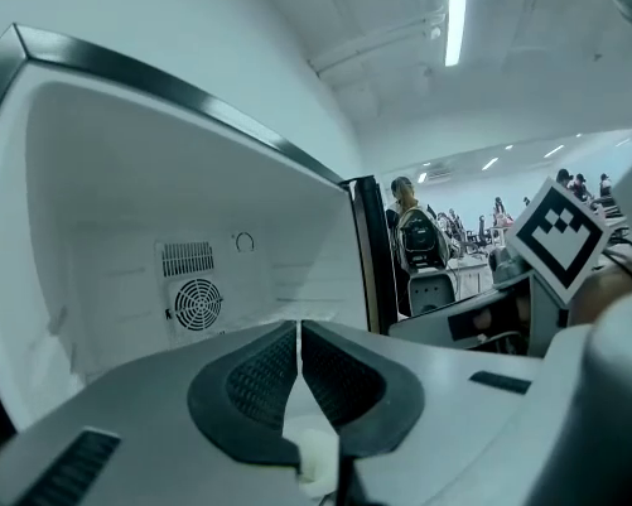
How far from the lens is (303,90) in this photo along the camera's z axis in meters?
1.04

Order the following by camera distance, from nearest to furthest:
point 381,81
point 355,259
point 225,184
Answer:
point 225,184, point 355,259, point 381,81

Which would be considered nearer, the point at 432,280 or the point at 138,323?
the point at 138,323

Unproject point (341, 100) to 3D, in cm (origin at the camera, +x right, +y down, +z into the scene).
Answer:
(40.1, -213.7, 220.0)

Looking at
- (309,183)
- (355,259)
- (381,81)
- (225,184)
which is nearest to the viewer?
(225,184)

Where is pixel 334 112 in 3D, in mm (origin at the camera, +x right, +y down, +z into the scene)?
(231, -1488, 1725)

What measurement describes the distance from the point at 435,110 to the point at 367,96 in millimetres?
1200

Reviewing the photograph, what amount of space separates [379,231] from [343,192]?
9.5 centimetres

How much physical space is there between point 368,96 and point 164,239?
314.0 cm

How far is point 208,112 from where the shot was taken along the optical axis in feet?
0.28

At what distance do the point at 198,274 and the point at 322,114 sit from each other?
160.4 cm

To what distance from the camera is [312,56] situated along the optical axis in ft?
3.99

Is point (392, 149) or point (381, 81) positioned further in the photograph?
point (392, 149)

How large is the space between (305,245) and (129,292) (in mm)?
293

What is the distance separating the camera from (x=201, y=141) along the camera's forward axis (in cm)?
9.5

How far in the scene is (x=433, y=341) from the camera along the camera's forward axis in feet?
0.45

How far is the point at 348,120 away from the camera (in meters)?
2.42

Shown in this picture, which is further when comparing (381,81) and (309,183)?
(381,81)

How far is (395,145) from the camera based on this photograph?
2740 millimetres

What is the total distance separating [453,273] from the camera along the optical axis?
58.19 inches

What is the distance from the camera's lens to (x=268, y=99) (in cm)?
65.2

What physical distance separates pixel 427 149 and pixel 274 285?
10.967 ft

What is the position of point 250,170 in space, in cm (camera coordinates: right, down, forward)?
(-5.8, -7.3, 15.4)
